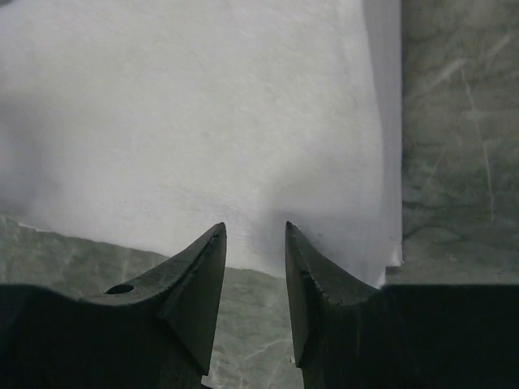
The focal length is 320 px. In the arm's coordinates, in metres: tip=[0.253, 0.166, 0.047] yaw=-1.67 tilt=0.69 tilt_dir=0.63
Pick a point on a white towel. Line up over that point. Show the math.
White towel: pixel (160, 119)
Going straight down, the gripper lands at: (281, 210)
Offset right in the picture ~ -0.075 m
Offset up in the picture ~ 0.044 m
Picture right, in the arm's axes = (cos(yaw), sin(yaw)) = (cos(-1.67), sin(-1.67)) = (-0.099, -0.995)
Picture up, in the arm's axes = (-sin(yaw), cos(yaw)) = (0.995, -0.099)
Move = offset right * picture right + offset up * picture up = -0.075 * (-0.099, -0.995) + 0.044 * (0.995, -0.099) = (0.051, 0.070) m
New position = tip + move = (0.253, 0.166) + (0.051, 0.070) = (0.304, 0.236) m
Length of the move = sqrt(0.051**2 + 0.070**2) = 0.087 m
Lined up before the move (within 0.02 m)? 0.087 >= 0.02, so no
